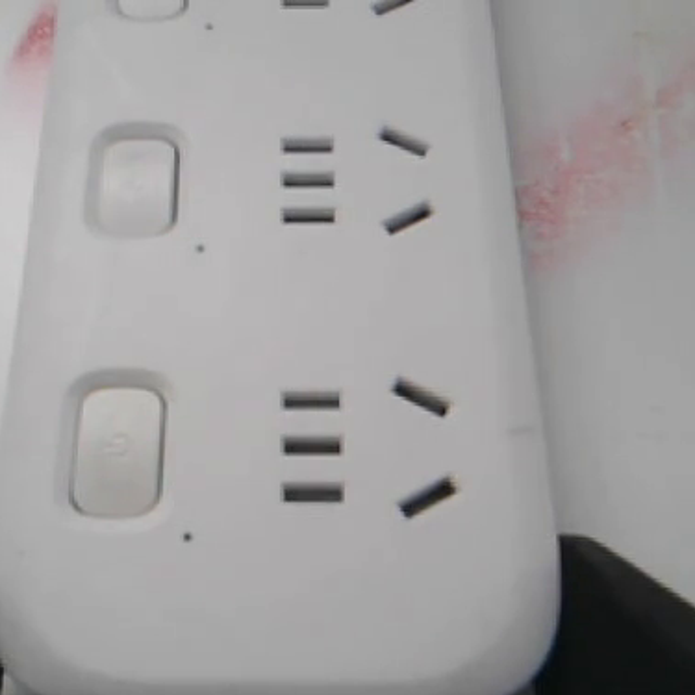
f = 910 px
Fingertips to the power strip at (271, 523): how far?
Approximately 24 millimeters

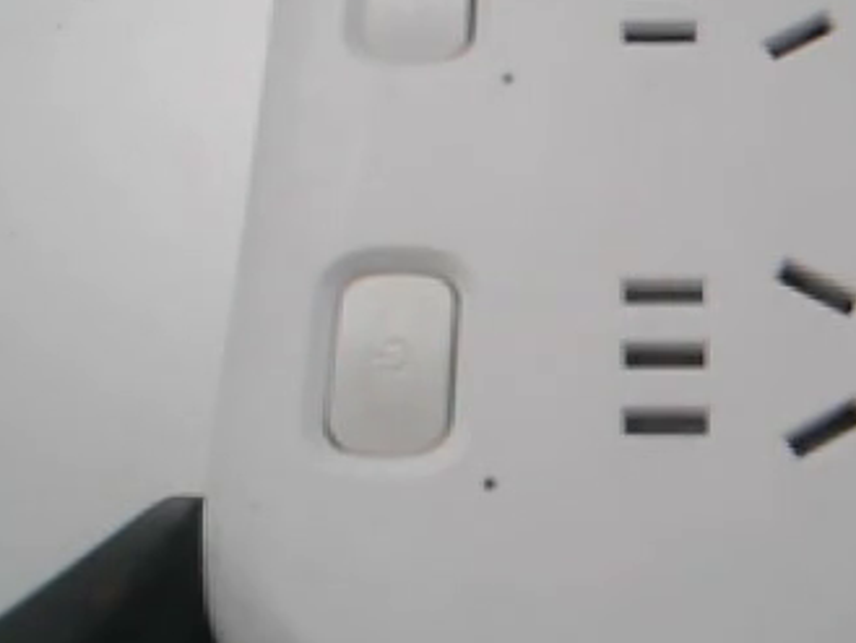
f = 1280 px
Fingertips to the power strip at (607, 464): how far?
Approximately 25 millimeters

